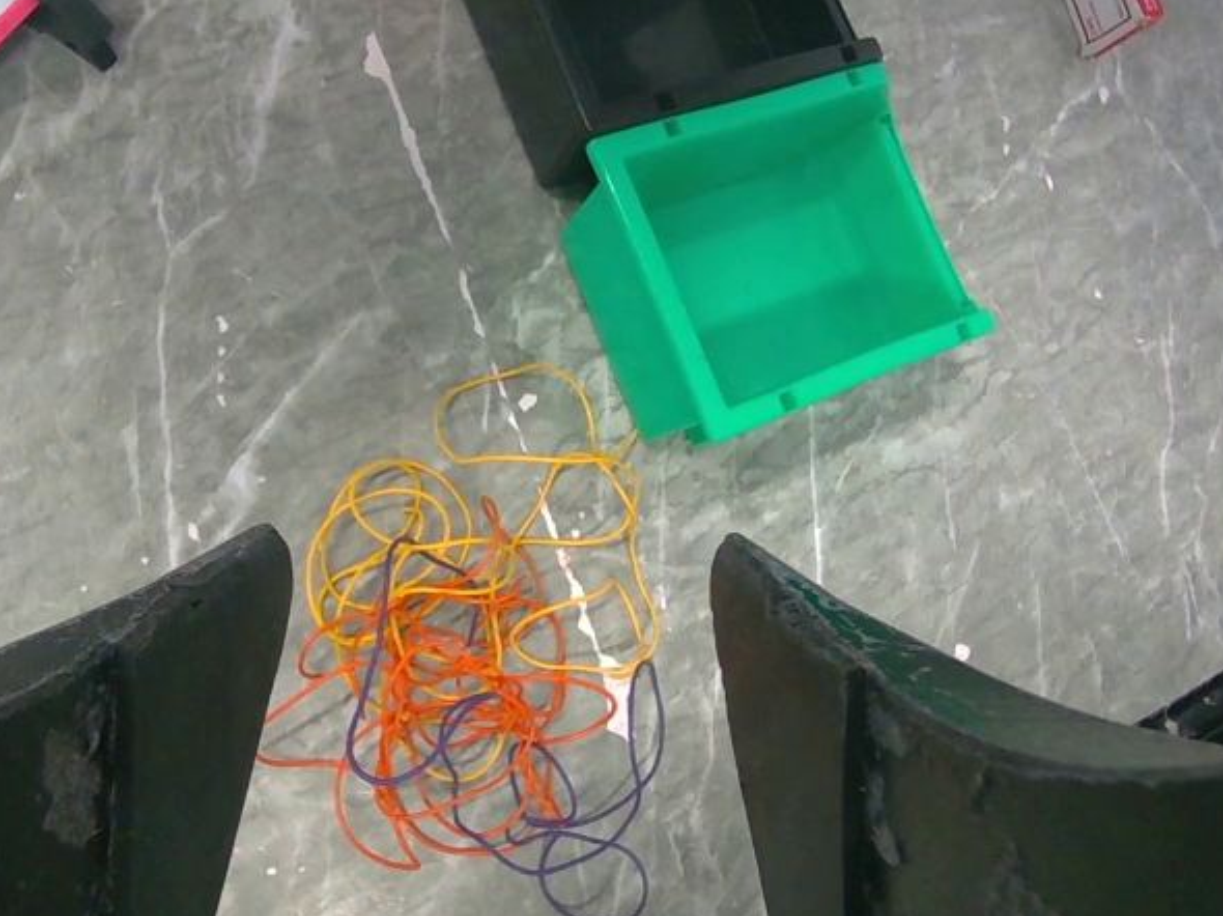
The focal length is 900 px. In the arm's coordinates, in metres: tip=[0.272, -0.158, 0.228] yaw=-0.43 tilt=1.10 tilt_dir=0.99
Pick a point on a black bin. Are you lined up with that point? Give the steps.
Black bin: at (643, 25)
Where the gripper would land if lowered vertically: (361, 575)
Offset right in the image ≈ 0.120 m
Offset up in the image ≈ 0.265 m
Image right, in the arm's axes = (cos(yaw), sin(yaw)) = (cos(-0.43), sin(-0.43)) = (0.909, -0.417)
Image up, in the arm's axes = (-sin(yaw), cos(yaw)) = (0.417, 0.909)
Move = offset right × image right + offset up × image up = 0.120 × (0.909, -0.417) + 0.265 × (0.417, 0.909) = (0.220, 0.191) m
Target = tip + move = (0.272, -0.158) + (0.220, 0.191) = (0.492, 0.033) m
Length of the move = √(0.220² + 0.191²) = 0.291 m
Lined up (within 0.02 m)? 0.291 ≥ 0.02, so no
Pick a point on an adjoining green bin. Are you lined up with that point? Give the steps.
Adjoining green bin: at (772, 284)
Where the gripper would land if lowered vertically: (361, 575)
Offset right in the image ≈ 0.187 m
Offset up in the image ≈ 0.142 m
Image right, in the arm's axes = (cos(yaw), sin(yaw)) = (cos(-0.43), sin(-0.43)) = (0.909, -0.417)
Image up, in the arm's axes = (-sin(yaw), cos(yaw)) = (0.417, 0.909)
Move = offset right × image right + offset up × image up = 0.187 × (0.909, -0.417) + 0.142 × (0.417, 0.909) = (0.229, 0.051) m
Target = tip + move = (0.272, -0.158) + (0.229, 0.051) = (0.501, -0.107) m
Length of the move = √(0.229² + 0.051²) = 0.235 m
Lined up (within 0.02 m)? 0.235 ≥ 0.02, so no
